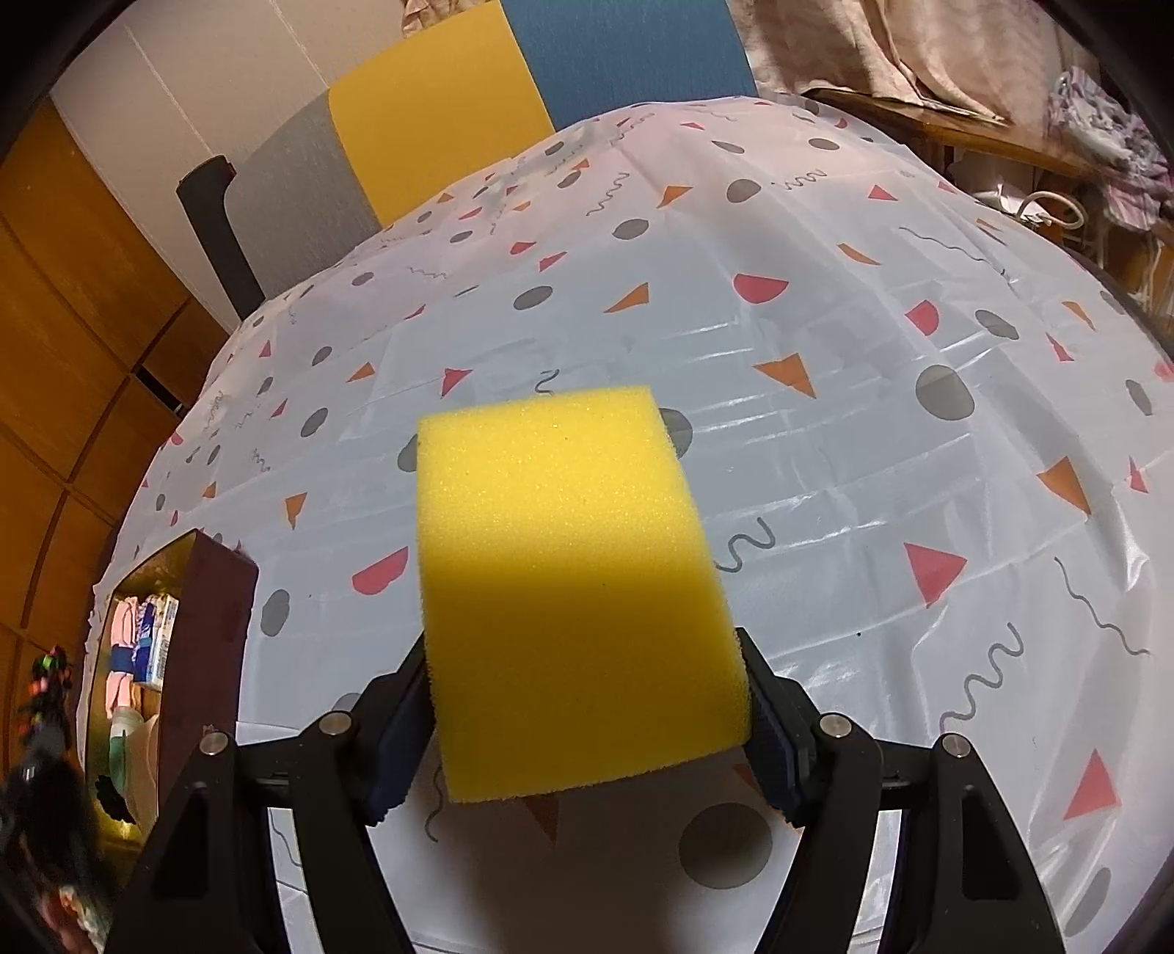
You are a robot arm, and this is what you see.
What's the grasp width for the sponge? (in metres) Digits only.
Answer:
0.066
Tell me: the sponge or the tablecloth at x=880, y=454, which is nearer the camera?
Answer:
sponge
